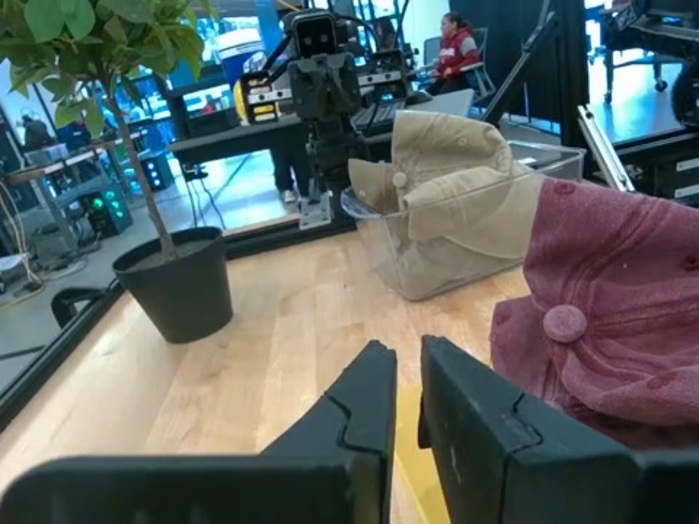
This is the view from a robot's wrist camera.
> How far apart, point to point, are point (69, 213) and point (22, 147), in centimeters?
I'd say 69.6 centimeters.
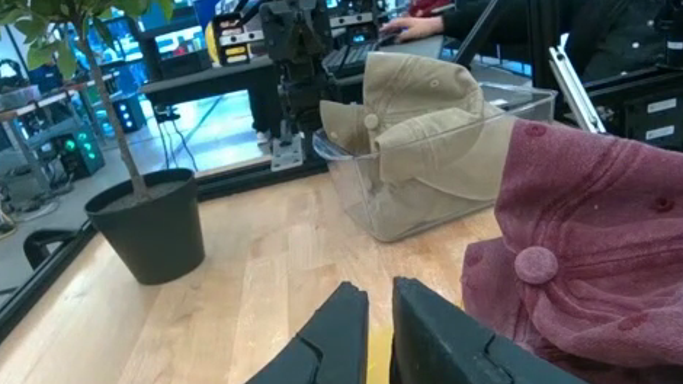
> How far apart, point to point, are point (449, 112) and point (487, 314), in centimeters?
I'd say 29.7 centimeters.
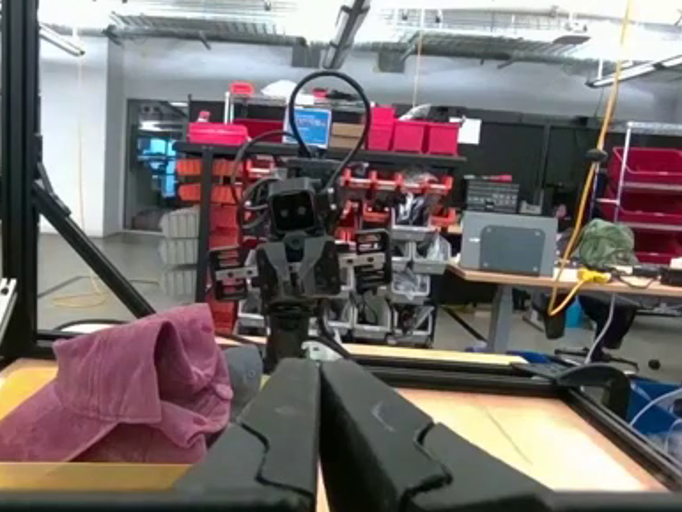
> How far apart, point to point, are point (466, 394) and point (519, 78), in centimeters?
I'd say 404.4 centimeters.
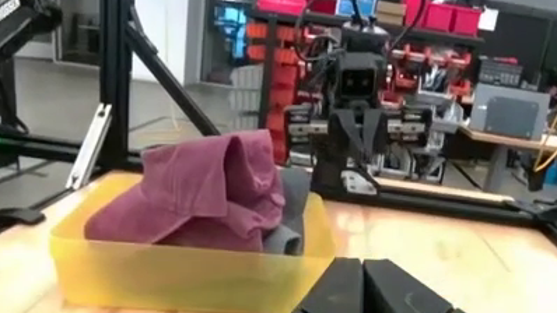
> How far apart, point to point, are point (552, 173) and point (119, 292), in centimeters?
I'd say 323.3 centimeters.
